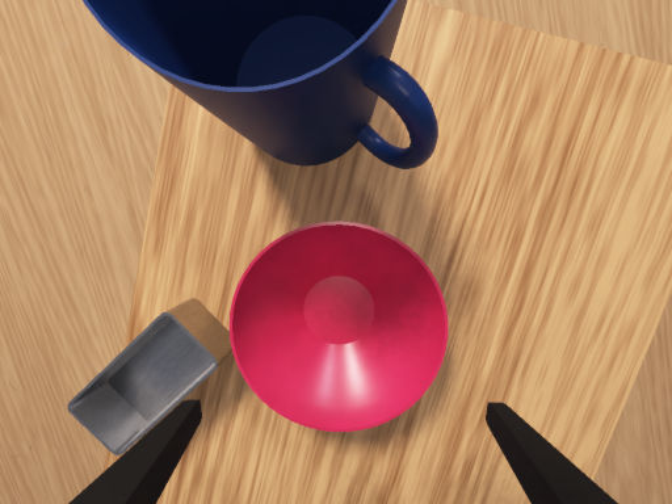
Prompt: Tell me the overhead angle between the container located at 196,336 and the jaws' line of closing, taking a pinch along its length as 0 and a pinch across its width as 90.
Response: 42°.

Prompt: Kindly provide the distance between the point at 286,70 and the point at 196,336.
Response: 0.174 m.

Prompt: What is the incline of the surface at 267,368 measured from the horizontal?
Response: 49°.

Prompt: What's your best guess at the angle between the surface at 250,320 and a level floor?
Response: 49°.

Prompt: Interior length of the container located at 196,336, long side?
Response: 0.093 m.

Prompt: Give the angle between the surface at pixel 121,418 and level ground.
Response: 90°.

